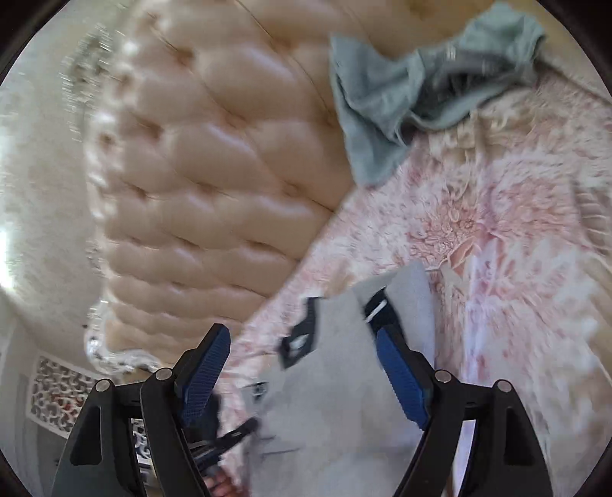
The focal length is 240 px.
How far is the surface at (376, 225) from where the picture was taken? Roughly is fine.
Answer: The camera depth at the surface at (376, 225) is 22 centimetres.
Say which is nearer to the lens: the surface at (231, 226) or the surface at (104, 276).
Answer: Out of the surface at (231, 226) and the surface at (104, 276), closest to the camera is the surface at (231, 226).
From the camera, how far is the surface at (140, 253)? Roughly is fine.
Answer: The image puts the surface at (140, 253) at a depth of 45 centimetres.
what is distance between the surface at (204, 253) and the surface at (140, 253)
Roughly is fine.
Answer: The actual distance between the surface at (204, 253) and the surface at (140, 253) is close to 17 centimetres.
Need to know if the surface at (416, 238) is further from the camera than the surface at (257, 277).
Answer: No.
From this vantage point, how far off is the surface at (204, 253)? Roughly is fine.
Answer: The surface at (204, 253) is at a depth of 46 centimetres.
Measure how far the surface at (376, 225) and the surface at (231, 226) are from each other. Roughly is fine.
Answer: The straight-line distance between the surface at (376, 225) and the surface at (231, 226) is 28 centimetres.
